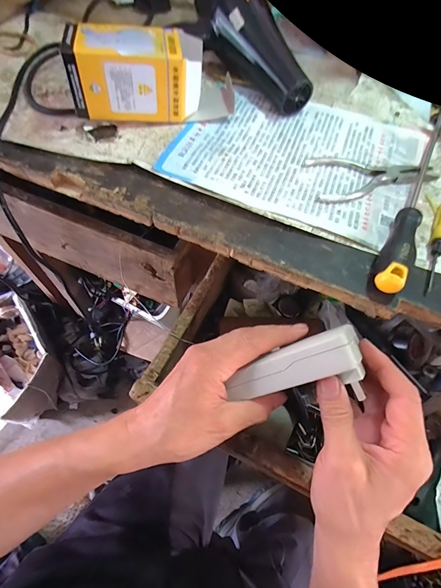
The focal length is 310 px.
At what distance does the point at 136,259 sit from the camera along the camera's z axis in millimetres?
394

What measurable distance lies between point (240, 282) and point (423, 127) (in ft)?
0.990

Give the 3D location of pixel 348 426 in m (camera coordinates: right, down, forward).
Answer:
(0.094, 0.097, 0.224)

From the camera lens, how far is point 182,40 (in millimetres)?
338

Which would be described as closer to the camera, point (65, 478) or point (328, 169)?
point (65, 478)

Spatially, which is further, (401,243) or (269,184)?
(269,184)

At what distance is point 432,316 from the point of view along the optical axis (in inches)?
11.04

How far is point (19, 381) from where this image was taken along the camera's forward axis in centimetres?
87.7

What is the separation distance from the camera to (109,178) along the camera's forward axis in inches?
12.69

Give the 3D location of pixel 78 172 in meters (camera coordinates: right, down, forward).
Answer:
(-0.150, -0.129, 0.325)

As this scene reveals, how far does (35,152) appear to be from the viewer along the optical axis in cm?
32.8

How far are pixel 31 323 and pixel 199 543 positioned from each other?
74.9 centimetres

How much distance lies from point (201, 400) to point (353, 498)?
4.83 inches

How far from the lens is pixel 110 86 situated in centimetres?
32.2

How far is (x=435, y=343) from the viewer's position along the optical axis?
0.419 m

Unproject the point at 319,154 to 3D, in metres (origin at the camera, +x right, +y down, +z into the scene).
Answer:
(0.118, -0.166, 0.363)

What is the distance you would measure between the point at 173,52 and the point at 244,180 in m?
0.145

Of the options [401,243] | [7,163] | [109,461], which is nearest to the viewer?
[109,461]

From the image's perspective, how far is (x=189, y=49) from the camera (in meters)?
0.344

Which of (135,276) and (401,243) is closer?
(401,243)

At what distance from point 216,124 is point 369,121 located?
19.6cm

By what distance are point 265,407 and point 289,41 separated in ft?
1.745

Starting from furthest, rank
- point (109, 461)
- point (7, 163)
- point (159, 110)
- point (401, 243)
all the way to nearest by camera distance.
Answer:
1. point (159, 110)
2. point (7, 163)
3. point (401, 243)
4. point (109, 461)
